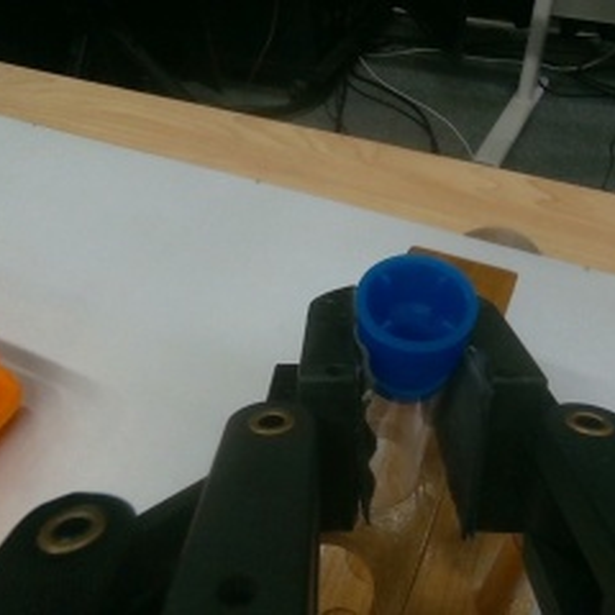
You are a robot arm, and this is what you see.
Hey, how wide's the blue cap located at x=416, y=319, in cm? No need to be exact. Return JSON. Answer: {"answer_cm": 2}
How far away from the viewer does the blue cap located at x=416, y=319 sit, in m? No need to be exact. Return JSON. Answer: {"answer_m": 0.09}
